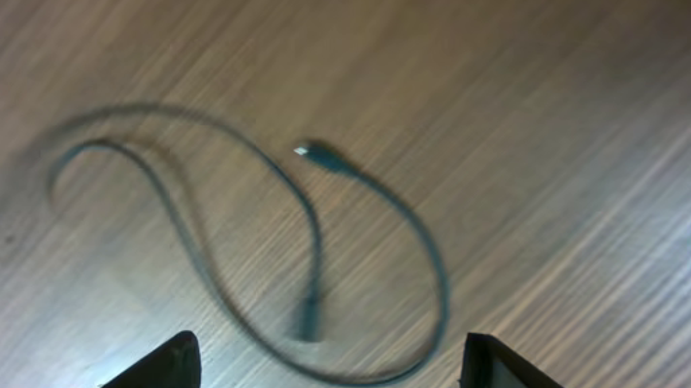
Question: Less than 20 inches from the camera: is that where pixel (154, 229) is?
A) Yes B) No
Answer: A

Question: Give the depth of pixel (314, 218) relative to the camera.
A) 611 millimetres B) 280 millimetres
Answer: B

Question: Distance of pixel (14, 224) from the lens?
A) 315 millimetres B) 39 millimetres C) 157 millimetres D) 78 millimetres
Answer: A

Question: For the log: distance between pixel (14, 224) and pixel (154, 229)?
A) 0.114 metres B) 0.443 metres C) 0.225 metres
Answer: A

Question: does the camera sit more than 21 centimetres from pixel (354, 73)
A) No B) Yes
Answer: B

